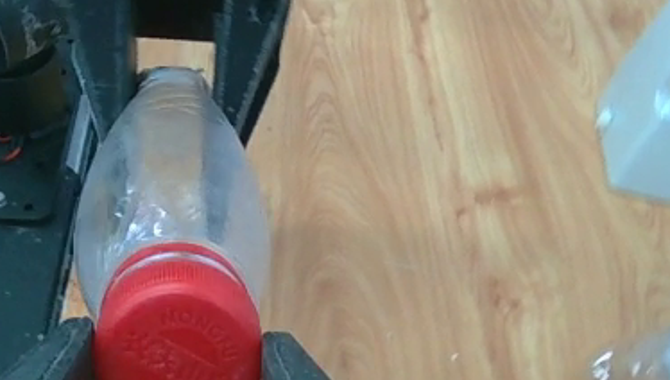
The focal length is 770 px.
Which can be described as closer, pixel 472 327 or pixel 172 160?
pixel 172 160

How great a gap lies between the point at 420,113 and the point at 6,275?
1.079ft

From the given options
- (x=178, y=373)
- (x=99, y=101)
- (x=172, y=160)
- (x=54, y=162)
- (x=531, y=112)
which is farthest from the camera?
(x=531, y=112)

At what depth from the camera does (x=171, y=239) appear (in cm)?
15.2

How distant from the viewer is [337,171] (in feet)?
1.83

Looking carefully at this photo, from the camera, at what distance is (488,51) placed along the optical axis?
2.217 feet

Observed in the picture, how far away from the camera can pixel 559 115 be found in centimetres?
62.7

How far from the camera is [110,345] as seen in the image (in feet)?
0.43

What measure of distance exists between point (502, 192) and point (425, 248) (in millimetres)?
80

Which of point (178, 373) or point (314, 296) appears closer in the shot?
point (178, 373)

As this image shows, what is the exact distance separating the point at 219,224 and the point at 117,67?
0.08 metres

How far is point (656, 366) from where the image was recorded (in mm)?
423

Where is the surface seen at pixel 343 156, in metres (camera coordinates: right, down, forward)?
(0.004, -0.023, 0.569)

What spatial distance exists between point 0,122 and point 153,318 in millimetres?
435

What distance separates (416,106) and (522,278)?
6.64 inches

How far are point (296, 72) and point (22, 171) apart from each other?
0.23m

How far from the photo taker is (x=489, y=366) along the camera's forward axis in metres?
0.46

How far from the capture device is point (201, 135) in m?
0.20

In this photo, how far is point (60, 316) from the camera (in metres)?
0.45

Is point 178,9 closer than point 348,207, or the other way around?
point 178,9

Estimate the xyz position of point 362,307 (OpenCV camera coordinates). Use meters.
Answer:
(0.016, 0.073, 0.481)

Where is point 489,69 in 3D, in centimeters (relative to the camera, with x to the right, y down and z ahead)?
(12.1, -9.6, 65.8)

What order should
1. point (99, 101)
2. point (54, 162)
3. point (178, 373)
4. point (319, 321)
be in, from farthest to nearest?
point (54, 162) → point (319, 321) → point (99, 101) → point (178, 373)
